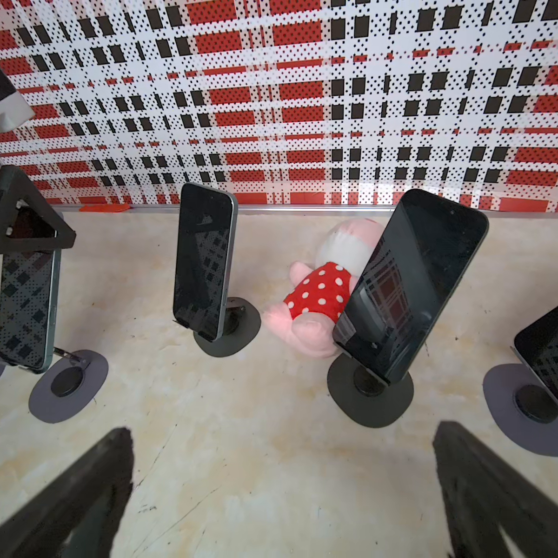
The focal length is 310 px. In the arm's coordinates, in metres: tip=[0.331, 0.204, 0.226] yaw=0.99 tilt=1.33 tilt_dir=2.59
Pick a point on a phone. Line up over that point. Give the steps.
Phone: at (28, 309)
Spot straight below the gripper: below the image
Error right in the image ≈ -0.267 m
Error up in the image ≈ 0.175 m
Image right, in the arm's axes = (cos(yaw), sin(yaw)) = (cos(0.99), sin(0.99)) = (0.549, 0.836)
Image up, in the arm's axes = (-sin(yaw), cos(yaw)) = (-0.836, 0.549)
Move = error right * image right + error up * image up = -0.267 * (0.549, 0.836) + 0.175 * (-0.836, 0.549) = (-0.293, -0.127) m
New position = tip + move = (0.331, 0.204) + (-0.293, -0.127) = (0.038, 0.077) m
Distance to move = sqrt((-0.293)^2 + (-0.127)^2) = 0.319 m
Lined up already (within 0.02 m)? 0.319 >= 0.02, so no
